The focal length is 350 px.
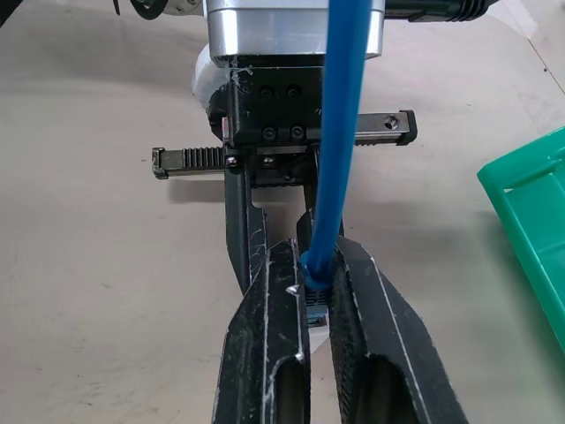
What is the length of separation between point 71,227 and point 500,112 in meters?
0.253

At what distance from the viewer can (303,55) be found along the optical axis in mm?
100

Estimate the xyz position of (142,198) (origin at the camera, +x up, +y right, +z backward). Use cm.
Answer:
(0.6, -6.2, -15.8)

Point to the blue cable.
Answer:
(340, 132)

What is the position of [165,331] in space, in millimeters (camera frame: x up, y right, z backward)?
(-45, -43, -130)

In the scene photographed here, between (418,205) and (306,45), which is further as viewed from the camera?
(418,205)

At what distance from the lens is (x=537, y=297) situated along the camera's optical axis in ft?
0.502

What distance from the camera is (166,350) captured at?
12.7 centimetres

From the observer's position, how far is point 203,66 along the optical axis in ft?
0.395

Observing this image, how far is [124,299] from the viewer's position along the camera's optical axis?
0.443ft

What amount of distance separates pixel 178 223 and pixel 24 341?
0.230 feet

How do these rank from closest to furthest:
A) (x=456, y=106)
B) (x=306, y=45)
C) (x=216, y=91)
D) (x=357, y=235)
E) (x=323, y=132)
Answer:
1. (x=323, y=132)
2. (x=306, y=45)
3. (x=216, y=91)
4. (x=357, y=235)
5. (x=456, y=106)

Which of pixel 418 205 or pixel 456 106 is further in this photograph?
pixel 456 106

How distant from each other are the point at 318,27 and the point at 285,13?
0.010 metres

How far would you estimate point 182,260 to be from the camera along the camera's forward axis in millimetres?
145

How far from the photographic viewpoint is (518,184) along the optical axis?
0.155 m

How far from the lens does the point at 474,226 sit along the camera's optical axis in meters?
0.169

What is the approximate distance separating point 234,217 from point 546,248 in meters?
0.132
